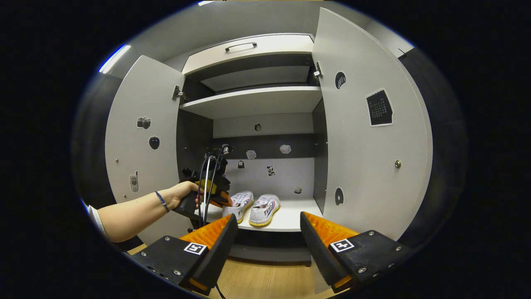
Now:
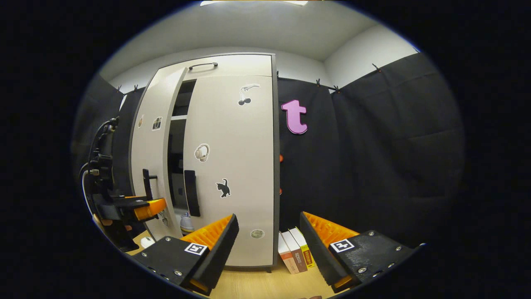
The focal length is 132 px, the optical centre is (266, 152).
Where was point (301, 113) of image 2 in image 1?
hidden
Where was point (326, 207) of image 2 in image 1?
hidden
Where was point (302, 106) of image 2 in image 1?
hidden
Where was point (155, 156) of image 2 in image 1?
moved
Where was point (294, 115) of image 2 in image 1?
hidden
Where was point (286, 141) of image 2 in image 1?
hidden
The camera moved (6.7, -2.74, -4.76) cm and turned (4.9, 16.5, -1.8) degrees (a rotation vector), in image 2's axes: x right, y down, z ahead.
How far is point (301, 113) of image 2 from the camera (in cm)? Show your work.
Match in image 1: hidden, so can't triangulate
Depth by eye ≈ 85.7 cm
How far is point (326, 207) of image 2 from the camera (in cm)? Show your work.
Match in image 1: hidden, so can't triangulate
Depth by eye ≈ 81.3 cm
